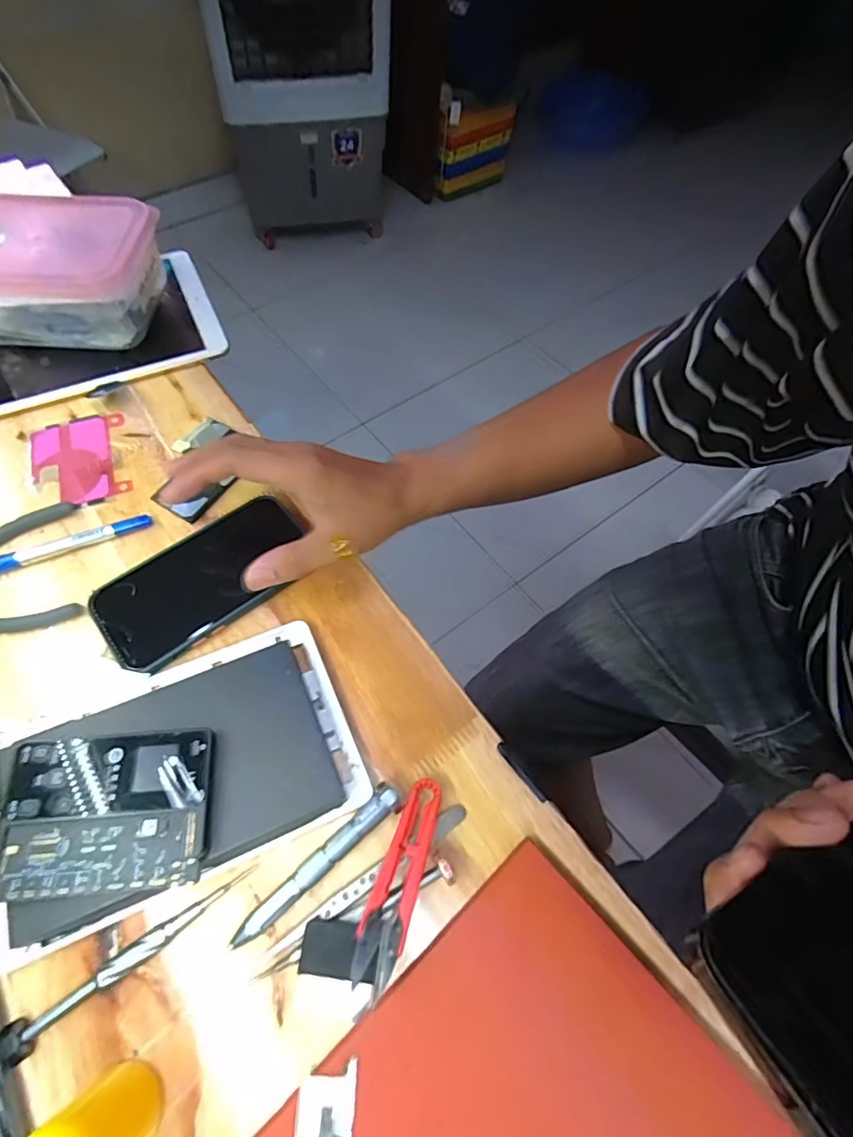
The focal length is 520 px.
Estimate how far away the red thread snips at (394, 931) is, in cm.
27.0
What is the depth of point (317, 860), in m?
0.269
